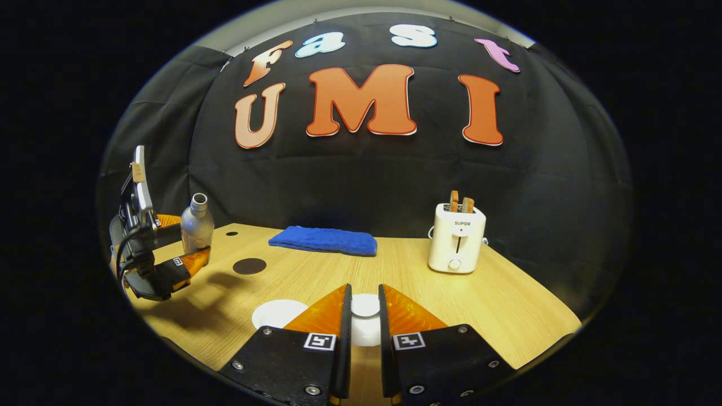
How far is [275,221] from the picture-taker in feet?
2.429

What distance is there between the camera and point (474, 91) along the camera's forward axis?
1.320 ft

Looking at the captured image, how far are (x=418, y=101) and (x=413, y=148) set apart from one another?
19.3cm

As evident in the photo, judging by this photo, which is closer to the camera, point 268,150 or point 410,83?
point 410,83

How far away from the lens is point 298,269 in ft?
1.436

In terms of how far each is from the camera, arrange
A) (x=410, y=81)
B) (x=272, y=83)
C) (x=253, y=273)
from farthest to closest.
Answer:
(x=272, y=83)
(x=410, y=81)
(x=253, y=273)

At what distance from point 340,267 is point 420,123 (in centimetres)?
55.8

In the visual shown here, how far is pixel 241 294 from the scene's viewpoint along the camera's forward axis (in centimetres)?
28.4

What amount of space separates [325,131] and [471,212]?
0.556m

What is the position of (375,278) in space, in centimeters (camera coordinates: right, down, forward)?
(3.1, 19.5, 40.5)

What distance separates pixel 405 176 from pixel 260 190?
0.609m

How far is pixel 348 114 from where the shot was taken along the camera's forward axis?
1.822 feet

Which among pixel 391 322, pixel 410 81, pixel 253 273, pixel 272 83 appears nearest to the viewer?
pixel 391 322

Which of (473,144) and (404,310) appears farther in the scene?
(473,144)

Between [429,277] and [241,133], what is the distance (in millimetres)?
983

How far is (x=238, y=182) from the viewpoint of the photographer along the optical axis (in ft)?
2.364

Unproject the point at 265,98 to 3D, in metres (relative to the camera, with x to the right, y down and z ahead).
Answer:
(-0.429, -0.549, 0.576)

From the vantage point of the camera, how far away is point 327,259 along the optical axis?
1.667 feet

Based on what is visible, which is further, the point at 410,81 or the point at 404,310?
the point at 410,81

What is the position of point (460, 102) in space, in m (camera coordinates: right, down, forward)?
(0.330, -0.402, 0.441)

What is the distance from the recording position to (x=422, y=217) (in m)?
0.621

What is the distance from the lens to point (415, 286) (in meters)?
0.362

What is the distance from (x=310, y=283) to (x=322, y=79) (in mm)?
784
